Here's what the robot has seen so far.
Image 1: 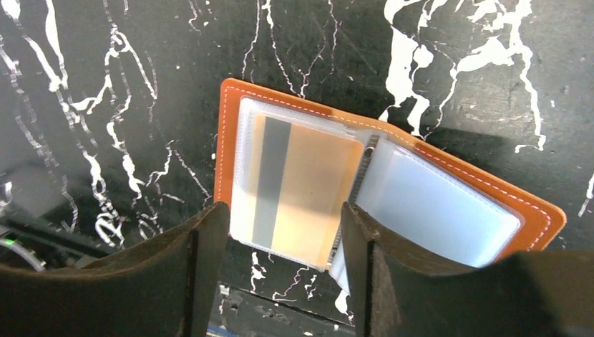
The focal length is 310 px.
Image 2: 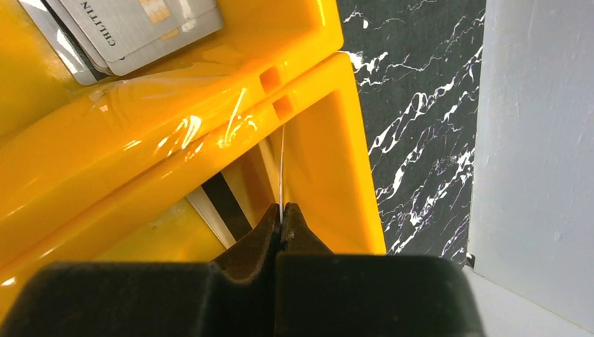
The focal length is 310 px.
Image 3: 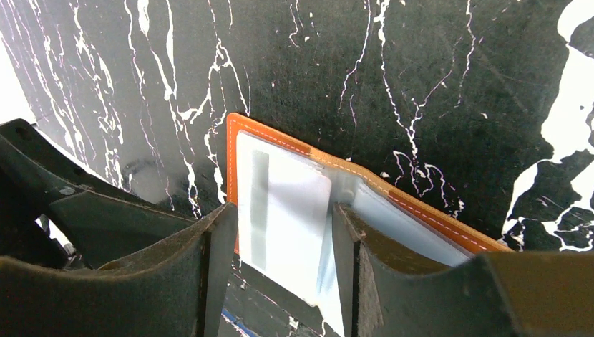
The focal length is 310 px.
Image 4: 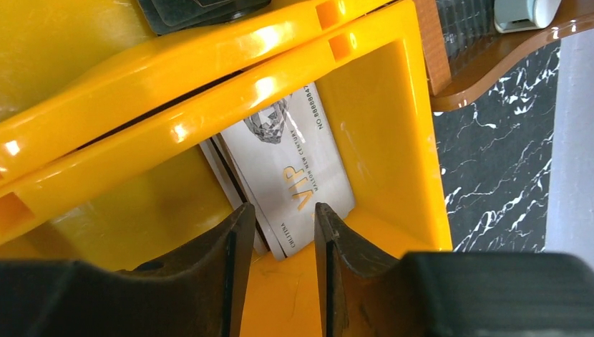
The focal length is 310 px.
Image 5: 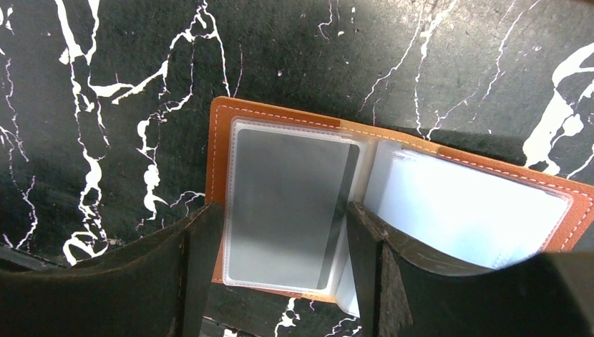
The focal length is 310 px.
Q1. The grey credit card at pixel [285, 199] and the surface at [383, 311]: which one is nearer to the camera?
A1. The surface at [383, 311]

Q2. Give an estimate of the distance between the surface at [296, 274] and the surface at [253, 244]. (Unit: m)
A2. Roughly 0.029 m

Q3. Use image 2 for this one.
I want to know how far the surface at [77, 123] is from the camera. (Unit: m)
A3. Roughly 0.087 m

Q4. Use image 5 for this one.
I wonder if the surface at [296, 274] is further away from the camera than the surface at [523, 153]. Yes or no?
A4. Yes

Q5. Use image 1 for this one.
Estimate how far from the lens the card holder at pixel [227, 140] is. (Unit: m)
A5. Roughly 0.170 m

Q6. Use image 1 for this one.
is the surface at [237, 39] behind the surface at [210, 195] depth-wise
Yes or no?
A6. No

